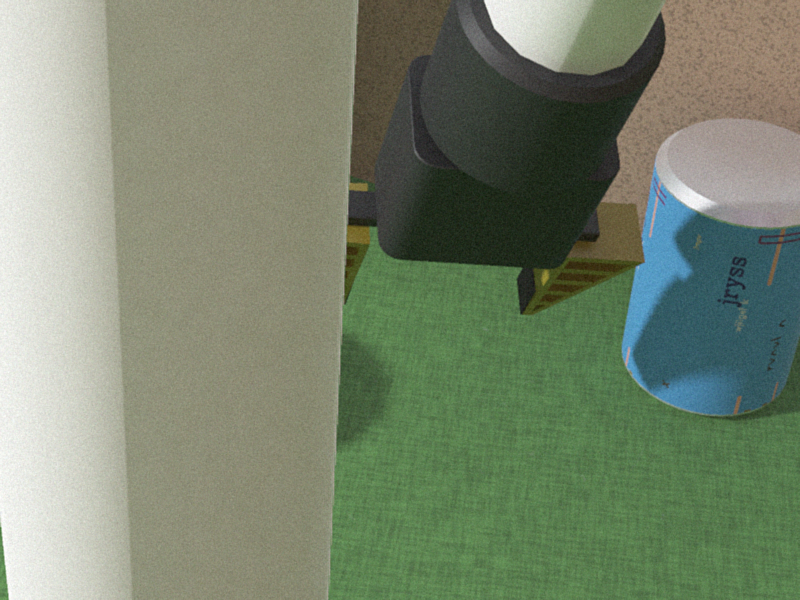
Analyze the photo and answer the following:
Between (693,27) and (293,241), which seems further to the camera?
(693,27)

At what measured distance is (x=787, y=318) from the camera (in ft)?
1.901

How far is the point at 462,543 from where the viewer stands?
0.554m

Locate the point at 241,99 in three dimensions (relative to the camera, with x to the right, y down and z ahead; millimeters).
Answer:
(-17, -22, 153)

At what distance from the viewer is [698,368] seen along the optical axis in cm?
59.2

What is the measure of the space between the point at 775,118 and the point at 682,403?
5.08 inches

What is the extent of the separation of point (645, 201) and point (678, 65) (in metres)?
0.075

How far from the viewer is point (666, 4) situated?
60.1 cm

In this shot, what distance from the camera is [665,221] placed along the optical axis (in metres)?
0.566

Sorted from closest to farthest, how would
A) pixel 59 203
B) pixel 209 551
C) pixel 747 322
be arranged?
1. pixel 59 203
2. pixel 209 551
3. pixel 747 322

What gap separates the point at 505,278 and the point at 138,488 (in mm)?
512

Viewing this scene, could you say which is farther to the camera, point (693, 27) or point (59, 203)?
point (693, 27)

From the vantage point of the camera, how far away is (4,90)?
15.4 cm

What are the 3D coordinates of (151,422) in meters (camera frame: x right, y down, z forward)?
(-0.030, 0.015, 0.171)

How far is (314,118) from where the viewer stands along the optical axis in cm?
16.2

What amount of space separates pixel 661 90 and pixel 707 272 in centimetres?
10.5

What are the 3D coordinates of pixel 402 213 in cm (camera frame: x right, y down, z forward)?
(0.1, -2.8, 45.8)

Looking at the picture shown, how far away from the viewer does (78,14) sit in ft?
0.476

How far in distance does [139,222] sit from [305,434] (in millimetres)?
42

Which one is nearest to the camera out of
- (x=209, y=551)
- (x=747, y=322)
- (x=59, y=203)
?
(x=59, y=203)

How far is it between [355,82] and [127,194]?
557 mm

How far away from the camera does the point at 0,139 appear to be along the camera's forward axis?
0.518 feet
